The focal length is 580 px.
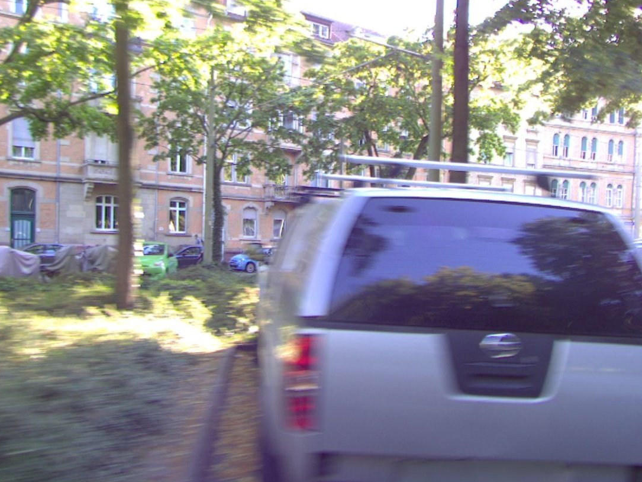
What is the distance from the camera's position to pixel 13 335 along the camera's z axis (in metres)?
4.71

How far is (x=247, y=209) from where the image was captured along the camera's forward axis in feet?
131

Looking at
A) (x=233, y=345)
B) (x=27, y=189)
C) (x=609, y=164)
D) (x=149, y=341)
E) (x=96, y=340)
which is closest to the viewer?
(x=96, y=340)

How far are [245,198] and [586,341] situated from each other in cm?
3766

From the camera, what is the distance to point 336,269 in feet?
7.85

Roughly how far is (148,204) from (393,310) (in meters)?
34.8

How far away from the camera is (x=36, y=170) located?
103ft

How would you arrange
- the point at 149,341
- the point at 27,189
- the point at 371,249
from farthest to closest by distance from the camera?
the point at 27,189
the point at 149,341
the point at 371,249

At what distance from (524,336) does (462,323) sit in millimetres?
266

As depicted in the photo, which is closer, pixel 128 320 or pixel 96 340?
pixel 96 340

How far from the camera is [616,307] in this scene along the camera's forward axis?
2.62m

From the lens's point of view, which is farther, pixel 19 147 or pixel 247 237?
pixel 247 237

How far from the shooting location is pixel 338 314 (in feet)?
7.65

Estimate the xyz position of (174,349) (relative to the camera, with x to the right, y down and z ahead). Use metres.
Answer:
(-1.50, 1.06, 5.85)

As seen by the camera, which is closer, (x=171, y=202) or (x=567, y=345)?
(x=567, y=345)

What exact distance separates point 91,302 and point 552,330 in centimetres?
605

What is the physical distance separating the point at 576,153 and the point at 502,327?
62.1 meters

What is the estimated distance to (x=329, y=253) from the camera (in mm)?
2410

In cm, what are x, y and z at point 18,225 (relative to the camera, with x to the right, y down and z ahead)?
(-1673, -84, 3121)

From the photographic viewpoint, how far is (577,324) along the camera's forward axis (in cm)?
247

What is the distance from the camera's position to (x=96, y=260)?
62.0 feet

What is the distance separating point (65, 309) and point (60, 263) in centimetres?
1181

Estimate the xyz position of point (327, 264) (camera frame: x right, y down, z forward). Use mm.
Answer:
(25, 97, 2404)
